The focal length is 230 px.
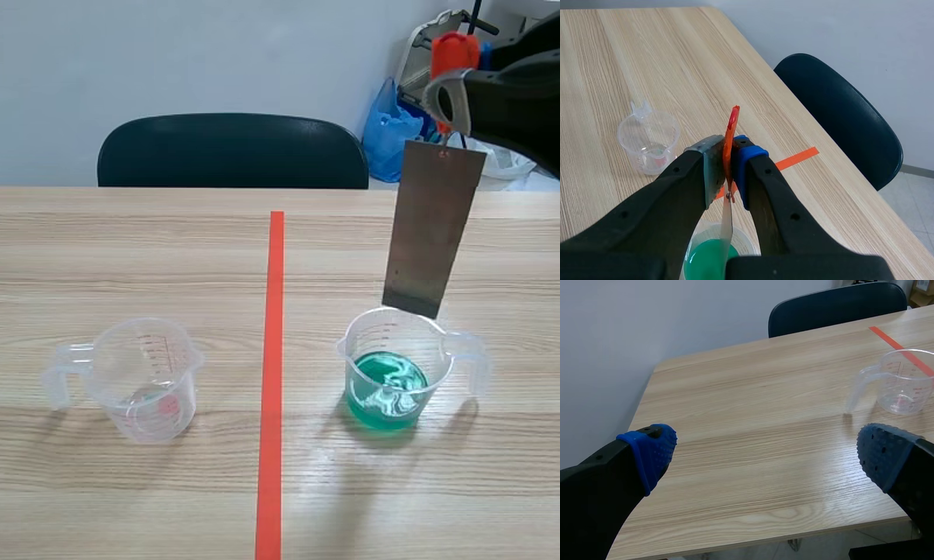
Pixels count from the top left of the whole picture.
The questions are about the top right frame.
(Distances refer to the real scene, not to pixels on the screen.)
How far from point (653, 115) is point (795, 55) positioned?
443mm

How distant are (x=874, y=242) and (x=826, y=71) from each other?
42.8cm

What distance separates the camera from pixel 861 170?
54.4cm

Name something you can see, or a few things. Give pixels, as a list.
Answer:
- green beaker (706,263)
- plate (727,224)
- clip (733,125)

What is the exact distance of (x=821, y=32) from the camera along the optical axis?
860 mm

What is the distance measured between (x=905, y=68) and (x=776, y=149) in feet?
2.643

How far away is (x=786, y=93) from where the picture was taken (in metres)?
0.630

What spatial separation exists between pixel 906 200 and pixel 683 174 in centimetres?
171.7

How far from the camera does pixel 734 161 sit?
0.118m

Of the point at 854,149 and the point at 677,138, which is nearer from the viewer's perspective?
the point at 677,138

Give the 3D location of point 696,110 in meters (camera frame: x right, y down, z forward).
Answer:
(-0.123, -0.067, 0.523)

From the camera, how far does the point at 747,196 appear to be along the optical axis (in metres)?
0.108

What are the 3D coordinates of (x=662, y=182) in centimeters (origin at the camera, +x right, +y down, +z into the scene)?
(-3.0, 1.5, 7.9)

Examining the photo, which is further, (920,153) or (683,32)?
(920,153)

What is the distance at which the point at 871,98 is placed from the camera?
1086 millimetres

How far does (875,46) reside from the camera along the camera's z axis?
88.3 cm

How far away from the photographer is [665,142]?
453mm

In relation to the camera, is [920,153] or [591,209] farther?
[920,153]
